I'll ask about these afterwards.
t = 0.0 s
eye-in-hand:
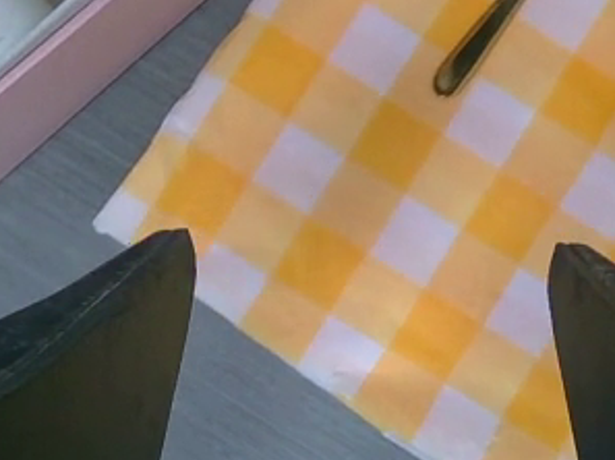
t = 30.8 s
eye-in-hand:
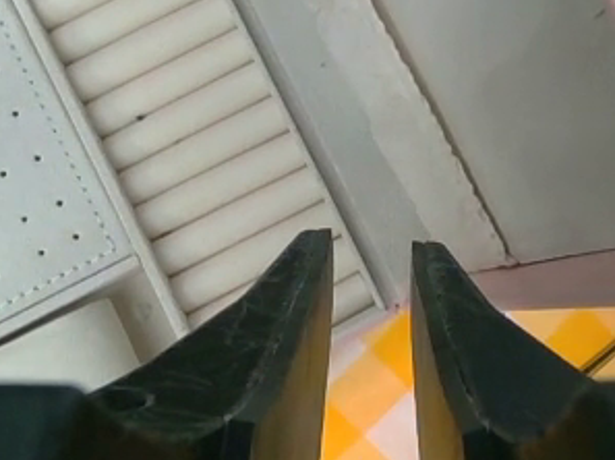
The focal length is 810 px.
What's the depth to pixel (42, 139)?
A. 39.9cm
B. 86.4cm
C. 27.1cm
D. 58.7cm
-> C
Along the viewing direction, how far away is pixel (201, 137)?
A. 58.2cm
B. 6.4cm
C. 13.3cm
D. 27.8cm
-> D
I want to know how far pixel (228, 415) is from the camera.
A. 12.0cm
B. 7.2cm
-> B
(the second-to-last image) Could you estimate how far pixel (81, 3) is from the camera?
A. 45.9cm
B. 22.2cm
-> B
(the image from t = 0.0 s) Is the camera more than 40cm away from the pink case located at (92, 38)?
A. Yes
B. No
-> B
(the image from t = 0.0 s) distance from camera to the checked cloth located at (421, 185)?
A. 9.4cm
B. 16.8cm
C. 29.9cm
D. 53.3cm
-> C
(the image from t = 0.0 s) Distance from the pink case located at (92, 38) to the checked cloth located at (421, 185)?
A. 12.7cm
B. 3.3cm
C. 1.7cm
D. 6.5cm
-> A
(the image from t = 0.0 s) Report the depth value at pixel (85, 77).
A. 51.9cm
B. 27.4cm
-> B
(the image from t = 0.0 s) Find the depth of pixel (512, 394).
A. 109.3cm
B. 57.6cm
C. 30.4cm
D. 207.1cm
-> C
